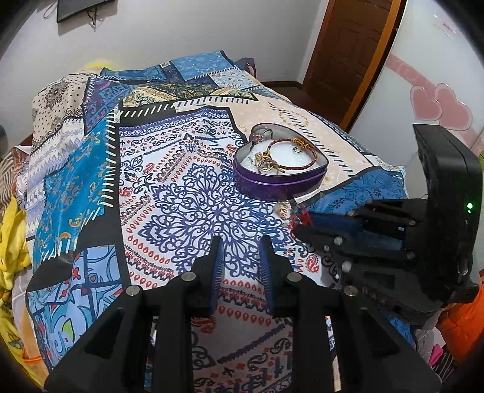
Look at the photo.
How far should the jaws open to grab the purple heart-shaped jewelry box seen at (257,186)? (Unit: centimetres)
~9.1 cm

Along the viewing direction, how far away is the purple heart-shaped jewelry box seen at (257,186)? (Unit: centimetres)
~17.4 cm

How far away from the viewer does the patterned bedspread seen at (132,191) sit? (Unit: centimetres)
~15.9 cm

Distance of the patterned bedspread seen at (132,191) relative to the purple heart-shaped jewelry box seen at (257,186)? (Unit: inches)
~4.9 in

